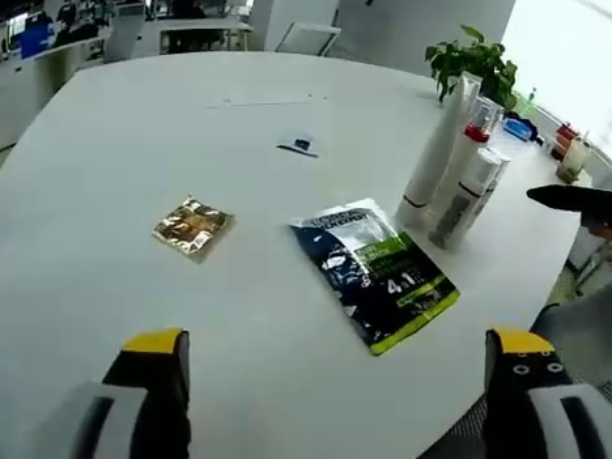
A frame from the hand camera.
Query: Find the depth of the potted plant at [476, 56].
Result: about 0.664 m
Query: Pick the farther one: the small card at [296, 145] or the tube at [437, 152].
Result: the small card
Query: Which one is more distant from the lens: the table at [110, 158] or the spot at pixel [211, 391]?
Result: the table at [110, 158]
Query: What's the depth of the spot at pixel [353, 47] in this frame?
Result: about 2.960 m
Query: The spot at pixel [345, 190] or the spot at pixel [209, 370]: which one is nearer the camera?
Result: the spot at pixel [209, 370]
Query: Please identify which of the spot at pixel [148, 173] and the spot at pixel [301, 352] is nearest the camera.
Result: the spot at pixel [301, 352]
